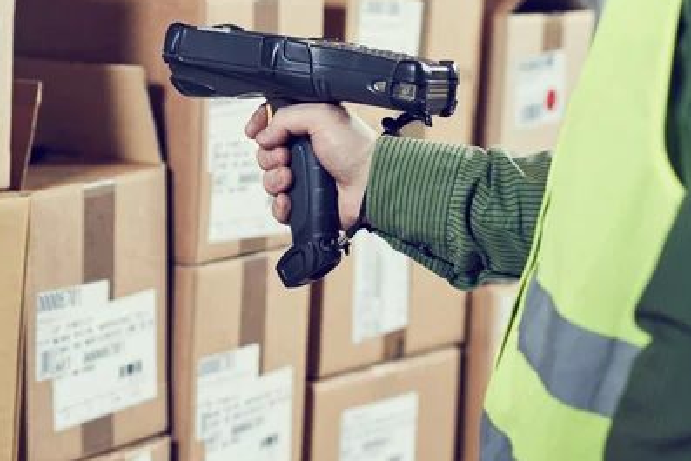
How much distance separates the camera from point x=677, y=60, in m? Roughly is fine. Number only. 1.4
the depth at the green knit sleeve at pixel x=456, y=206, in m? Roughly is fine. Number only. 1.8
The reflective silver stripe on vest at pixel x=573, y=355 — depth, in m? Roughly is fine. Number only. 1.4
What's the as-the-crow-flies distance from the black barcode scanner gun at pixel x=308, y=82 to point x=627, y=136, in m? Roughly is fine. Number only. 0.5
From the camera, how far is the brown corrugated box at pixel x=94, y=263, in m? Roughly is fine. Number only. 2.1
